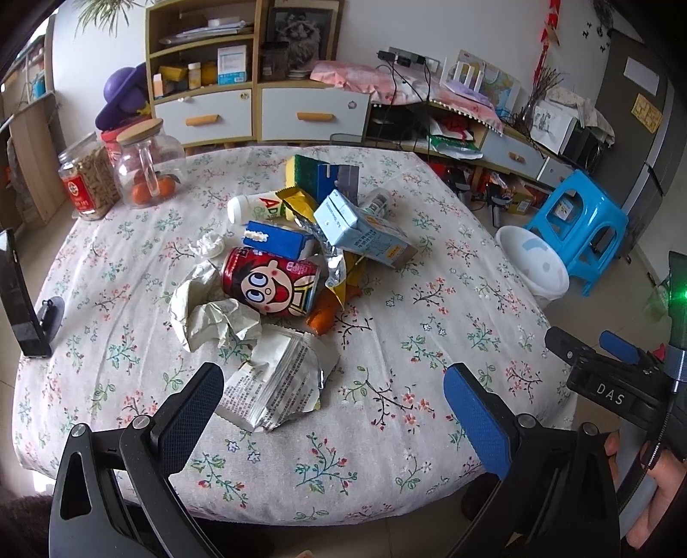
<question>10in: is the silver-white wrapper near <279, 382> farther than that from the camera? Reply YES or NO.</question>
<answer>NO</answer>
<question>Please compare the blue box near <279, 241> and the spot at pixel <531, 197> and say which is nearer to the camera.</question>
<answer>The blue box near <279, 241></answer>
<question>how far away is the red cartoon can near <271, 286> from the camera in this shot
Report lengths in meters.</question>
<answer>About 0.206m</answer>
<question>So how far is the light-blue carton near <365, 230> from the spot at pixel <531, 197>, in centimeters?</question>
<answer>About 135.9cm</answer>
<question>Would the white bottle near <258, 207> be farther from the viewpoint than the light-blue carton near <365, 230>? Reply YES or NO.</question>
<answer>YES</answer>
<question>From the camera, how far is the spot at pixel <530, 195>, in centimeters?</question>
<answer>About 102.9cm</answer>
